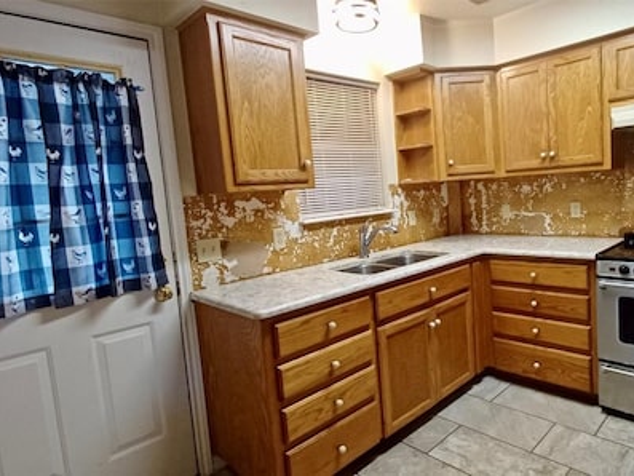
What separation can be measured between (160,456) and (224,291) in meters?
0.80

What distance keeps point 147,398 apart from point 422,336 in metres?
1.35

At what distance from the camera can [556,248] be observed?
8.05 feet

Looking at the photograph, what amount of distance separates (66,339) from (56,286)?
0.75 ft

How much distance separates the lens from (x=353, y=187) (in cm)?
297

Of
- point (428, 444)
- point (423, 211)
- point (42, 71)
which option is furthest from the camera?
point (423, 211)

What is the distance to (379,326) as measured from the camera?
2.13 m

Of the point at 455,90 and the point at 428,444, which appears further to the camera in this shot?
the point at 455,90

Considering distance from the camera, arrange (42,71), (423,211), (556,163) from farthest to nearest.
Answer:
1. (423,211)
2. (556,163)
3. (42,71)

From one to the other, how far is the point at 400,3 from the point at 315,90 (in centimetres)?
76

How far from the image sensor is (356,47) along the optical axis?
2.89m

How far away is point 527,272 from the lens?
248cm

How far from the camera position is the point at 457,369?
2550mm

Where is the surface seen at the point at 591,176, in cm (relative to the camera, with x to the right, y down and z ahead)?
(184, -41, 271)

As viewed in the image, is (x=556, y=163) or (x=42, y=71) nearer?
(x=42, y=71)

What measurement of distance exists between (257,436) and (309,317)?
1.76ft

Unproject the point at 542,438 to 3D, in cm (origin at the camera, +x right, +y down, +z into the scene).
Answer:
(114, 101, 208)

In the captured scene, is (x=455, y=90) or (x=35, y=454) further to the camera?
(x=455, y=90)

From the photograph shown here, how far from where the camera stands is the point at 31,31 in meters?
1.82

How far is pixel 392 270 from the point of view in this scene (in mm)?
2257

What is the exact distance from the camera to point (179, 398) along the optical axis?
2196 mm

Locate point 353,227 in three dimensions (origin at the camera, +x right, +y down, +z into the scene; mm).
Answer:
(256, -68, 2909)

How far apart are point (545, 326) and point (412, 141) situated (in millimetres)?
1567
